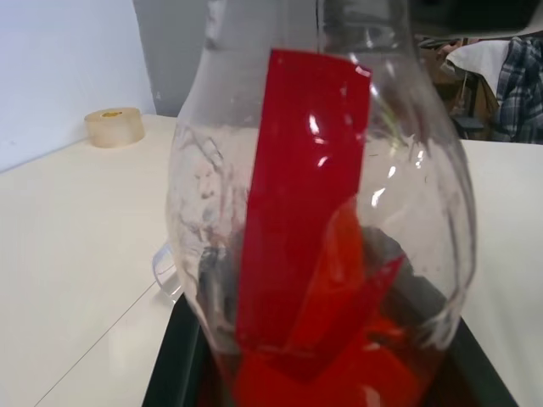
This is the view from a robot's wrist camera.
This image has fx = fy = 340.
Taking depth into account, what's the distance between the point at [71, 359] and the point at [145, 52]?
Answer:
0.765 m.
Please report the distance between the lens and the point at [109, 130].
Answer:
0.629 m.
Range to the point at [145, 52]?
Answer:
0.811 m.
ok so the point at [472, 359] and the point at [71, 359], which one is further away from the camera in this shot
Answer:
The point at [71, 359].
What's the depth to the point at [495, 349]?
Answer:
0.239 m.
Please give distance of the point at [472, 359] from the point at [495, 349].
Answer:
0.227 m.
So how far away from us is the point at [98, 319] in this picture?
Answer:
0.277 m.
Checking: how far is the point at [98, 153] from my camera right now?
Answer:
0.634 m.
